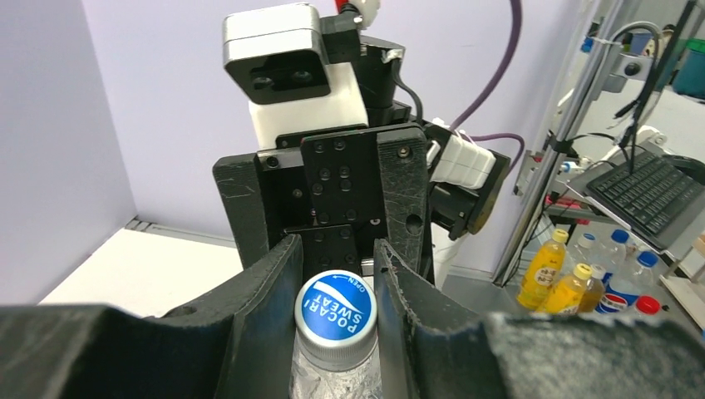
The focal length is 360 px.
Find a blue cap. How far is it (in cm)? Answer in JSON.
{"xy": [649, 262], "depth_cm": 72.2}
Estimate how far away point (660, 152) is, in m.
0.810
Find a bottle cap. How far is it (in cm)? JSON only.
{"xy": [559, 236], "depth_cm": 79.2}
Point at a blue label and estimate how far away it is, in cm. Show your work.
Location: (336, 303)
Endpoints: (336, 274), (336, 339)
Size in pixels = 339 - 274 = 65 px
True size ≈ 2.3 cm
Distance from the camera = focal length · true size / size in pixels = 360 · 2.3 / 65 = 12.7 cm
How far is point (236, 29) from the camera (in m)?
0.149
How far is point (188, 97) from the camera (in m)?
0.833
